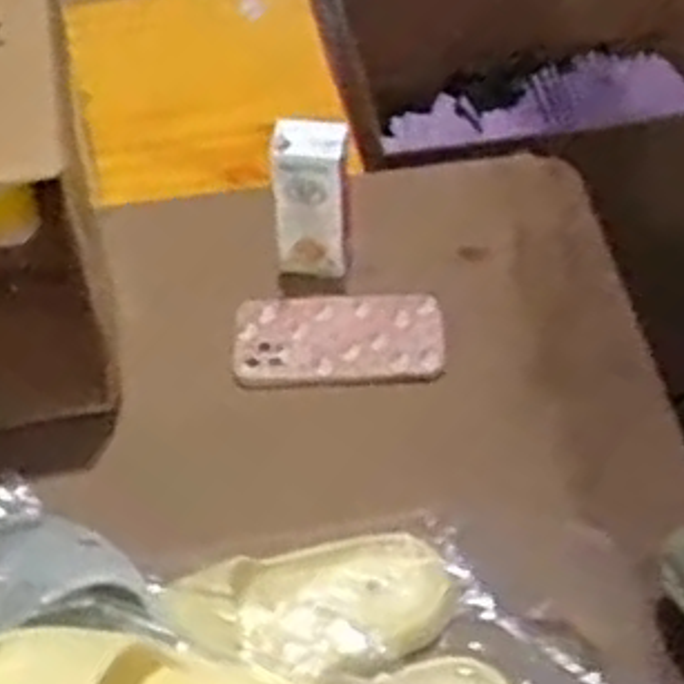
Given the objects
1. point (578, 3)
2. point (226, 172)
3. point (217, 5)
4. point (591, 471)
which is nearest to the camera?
point (591, 471)

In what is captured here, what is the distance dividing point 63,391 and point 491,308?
0.33 meters

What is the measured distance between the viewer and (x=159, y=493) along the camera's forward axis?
942mm

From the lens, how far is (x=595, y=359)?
0.95m

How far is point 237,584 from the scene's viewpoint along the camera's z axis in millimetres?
773

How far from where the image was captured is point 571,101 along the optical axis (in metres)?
1.54

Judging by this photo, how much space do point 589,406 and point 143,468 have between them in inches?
13.32

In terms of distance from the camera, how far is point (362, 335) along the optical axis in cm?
93.5

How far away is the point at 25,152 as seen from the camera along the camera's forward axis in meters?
0.86

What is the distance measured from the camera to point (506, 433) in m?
0.93

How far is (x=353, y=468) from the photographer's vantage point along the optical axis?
938mm

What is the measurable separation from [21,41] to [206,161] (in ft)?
0.98

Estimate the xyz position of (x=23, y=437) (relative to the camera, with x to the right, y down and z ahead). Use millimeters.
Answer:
(-234, 70, 912)

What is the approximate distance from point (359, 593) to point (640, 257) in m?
0.81

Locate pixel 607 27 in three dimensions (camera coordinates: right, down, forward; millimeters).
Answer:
(330, -391, 1546)

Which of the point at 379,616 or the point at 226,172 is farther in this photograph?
the point at 226,172

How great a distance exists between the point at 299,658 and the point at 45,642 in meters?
0.14

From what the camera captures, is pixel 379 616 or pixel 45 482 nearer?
pixel 379 616

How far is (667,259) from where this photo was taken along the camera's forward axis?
1450mm

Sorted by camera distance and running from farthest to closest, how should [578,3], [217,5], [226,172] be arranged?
[578,3] > [217,5] > [226,172]

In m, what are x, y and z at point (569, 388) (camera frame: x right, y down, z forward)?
(0.173, 0.036, 0.943)

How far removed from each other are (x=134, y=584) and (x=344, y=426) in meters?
0.23
